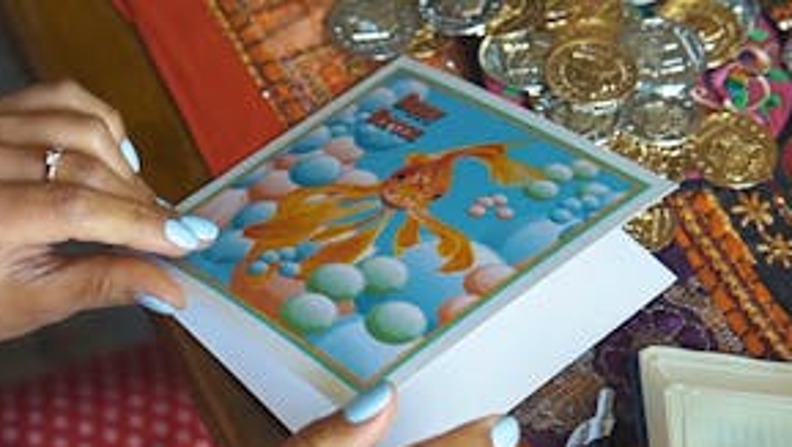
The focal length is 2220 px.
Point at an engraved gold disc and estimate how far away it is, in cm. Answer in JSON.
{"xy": [590, 69], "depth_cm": 66.6}
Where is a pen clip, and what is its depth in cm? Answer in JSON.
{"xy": [585, 440], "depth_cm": 60.3}
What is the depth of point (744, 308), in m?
0.628
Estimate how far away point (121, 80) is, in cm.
68.1
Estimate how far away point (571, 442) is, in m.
0.604
